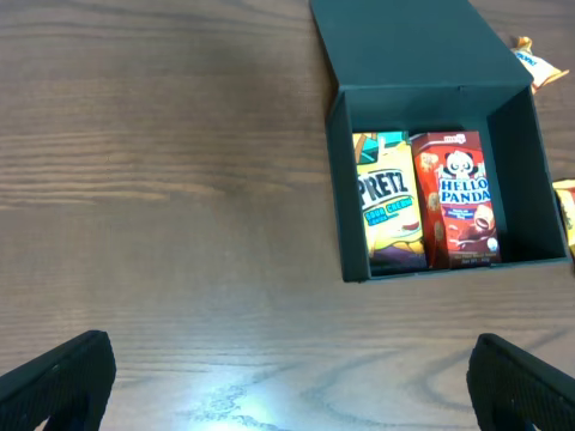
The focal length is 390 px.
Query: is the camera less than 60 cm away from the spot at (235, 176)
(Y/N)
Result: Y.
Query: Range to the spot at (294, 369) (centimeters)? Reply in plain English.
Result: The spot at (294, 369) sits 40 cm from the camera.
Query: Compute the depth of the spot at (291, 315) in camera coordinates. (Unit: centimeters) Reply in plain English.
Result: From the viewpoint of this photo, the spot at (291, 315) is 41 cm away.
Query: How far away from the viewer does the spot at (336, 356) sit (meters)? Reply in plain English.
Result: In camera coordinates, the spot at (336, 356) has a depth of 0.40 m.
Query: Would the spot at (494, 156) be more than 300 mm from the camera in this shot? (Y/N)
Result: Y.
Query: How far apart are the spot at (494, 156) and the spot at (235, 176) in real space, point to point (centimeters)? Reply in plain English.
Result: The straight-line distance between the spot at (494, 156) and the spot at (235, 176) is 30 cm.
